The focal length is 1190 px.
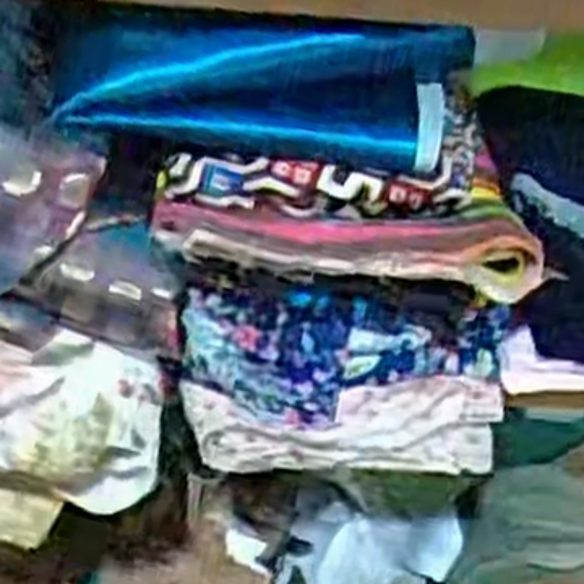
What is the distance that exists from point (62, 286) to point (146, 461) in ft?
0.32

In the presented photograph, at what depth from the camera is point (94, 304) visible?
582mm

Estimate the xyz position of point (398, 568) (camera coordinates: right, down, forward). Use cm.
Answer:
(7.6, 19.7, 84.3)

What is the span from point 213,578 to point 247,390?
0.25 meters

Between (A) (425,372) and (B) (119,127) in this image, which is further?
(A) (425,372)

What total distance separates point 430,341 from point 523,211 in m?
0.09

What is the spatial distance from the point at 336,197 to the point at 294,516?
350 mm

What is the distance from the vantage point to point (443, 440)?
2.167 ft

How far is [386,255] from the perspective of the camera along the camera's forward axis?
1.941ft

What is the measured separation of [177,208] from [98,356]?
0.09 meters

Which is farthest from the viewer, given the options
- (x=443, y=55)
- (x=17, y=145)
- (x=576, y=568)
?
(x=576, y=568)

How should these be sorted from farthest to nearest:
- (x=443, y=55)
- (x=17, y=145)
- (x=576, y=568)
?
(x=576, y=568), (x=443, y=55), (x=17, y=145)

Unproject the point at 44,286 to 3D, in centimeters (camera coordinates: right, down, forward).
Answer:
(-11.8, -0.3, 57.1)

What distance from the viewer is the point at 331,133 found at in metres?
0.58

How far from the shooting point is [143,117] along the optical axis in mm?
571

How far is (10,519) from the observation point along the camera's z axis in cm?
62.7

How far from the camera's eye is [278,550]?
857 millimetres

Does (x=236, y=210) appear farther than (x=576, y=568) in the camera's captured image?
No

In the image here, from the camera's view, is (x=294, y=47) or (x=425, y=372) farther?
(x=425, y=372)

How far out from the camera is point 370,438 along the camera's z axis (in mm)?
641

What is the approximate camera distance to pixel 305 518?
0.87 metres

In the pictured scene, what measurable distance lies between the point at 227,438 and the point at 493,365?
153 millimetres

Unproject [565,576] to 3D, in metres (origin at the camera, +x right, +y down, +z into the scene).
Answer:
(0.194, 0.202, 0.840)
